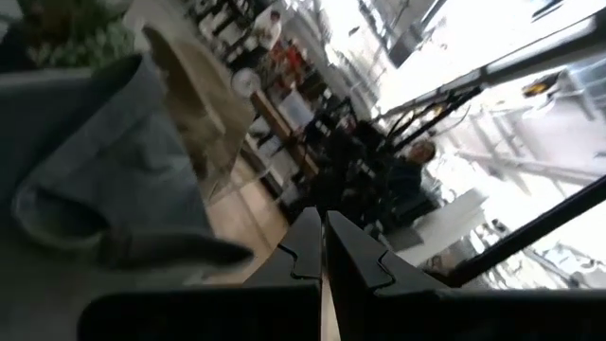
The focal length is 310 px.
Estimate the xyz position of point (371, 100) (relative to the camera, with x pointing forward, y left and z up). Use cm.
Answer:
(510.2, -110.5, 120.0)

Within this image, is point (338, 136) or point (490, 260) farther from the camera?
point (490, 260)

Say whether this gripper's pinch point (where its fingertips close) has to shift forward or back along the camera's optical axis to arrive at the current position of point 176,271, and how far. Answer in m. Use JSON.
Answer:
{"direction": "forward", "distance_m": 0.102}

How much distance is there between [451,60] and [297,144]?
10.365ft

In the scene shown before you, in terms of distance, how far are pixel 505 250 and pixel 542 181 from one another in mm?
3947

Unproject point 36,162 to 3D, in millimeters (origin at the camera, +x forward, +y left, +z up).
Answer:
(177, 157, 6)

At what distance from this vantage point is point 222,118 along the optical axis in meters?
0.496

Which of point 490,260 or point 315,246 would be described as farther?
point 490,260

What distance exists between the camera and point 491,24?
10.307ft

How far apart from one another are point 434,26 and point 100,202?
4.628 metres

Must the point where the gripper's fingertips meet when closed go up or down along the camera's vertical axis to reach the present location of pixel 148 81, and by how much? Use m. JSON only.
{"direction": "up", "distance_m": 0.082}

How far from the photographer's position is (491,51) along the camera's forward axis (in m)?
3.333

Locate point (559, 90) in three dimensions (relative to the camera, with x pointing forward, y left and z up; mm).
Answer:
(3033, -2540, 826)

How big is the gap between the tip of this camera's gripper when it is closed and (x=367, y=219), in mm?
508

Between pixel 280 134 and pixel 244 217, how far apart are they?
1381 millimetres

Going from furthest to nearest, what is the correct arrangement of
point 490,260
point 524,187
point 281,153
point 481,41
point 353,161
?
point 524,187, point 481,41, point 281,153, point 490,260, point 353,161

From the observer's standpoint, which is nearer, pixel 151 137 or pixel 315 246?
pixel 315 246

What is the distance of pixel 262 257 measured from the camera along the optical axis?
0.529 meters

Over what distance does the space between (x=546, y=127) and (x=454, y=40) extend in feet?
4.864

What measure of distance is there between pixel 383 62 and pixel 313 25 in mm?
1250

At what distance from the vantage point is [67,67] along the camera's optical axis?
0.278 meters

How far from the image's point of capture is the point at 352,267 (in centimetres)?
7.1

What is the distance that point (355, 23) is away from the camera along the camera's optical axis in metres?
4.816

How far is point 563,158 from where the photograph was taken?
338.9cm

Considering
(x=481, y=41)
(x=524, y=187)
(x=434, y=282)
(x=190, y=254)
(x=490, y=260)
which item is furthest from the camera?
(x=524, y=187)

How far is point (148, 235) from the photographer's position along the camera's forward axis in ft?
0.692

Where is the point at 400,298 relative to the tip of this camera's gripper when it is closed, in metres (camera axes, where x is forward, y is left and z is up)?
(-0.058, -0.006, -0.002)
